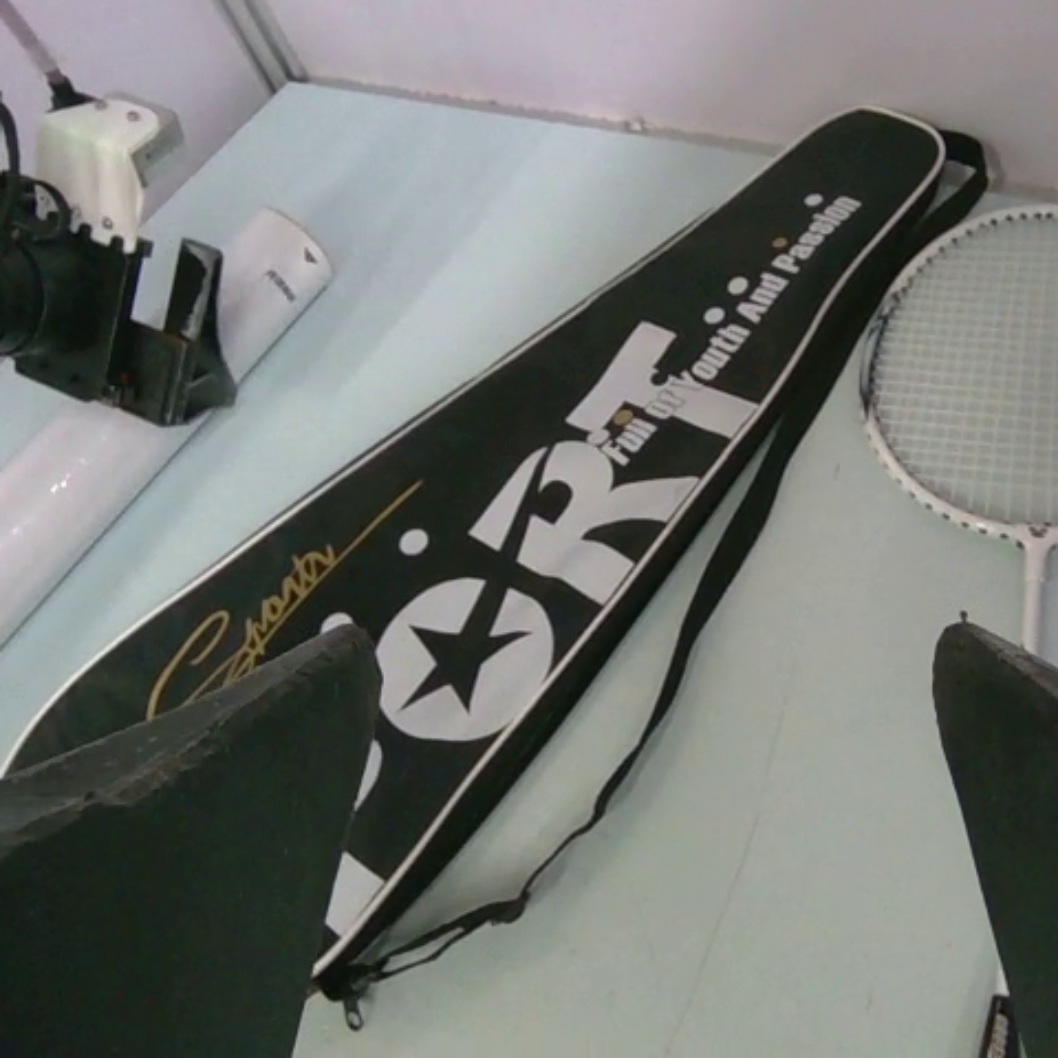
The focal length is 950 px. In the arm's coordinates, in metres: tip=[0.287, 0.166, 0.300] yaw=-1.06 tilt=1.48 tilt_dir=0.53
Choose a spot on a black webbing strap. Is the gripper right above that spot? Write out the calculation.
Black webbing strap: at (344, 981)
Going straight down, the gripper lands at: (808, 968)
Error right in the image ≈ -0.199 m
Error up in the image ≈ -0.001 m
Image right, in the arm's axes = (cos(yaw), sin(yaw)) = (cos(-1.06), sin(-1.06)) = (0.489, -0.872)
Image up, in the arm's axes = (-sin(yaw), cos(yaw)) = (0.872, 0.489)
Move = error right × image right + error up × image up = -0.199 × (0.489, -0.872) + (-0.001) × (0.872, 0.489) = (-0.098, 0.173) m
New position = tip + move = (0.287, 0.166) + (-0.098, 0.173) = (0.189, 0.339) m
Length of the move = √((-0.098)² + 0.173²) = 0.199 m
Lined up (within 0.02 m)? 0.199 ≥ 0.02, so no
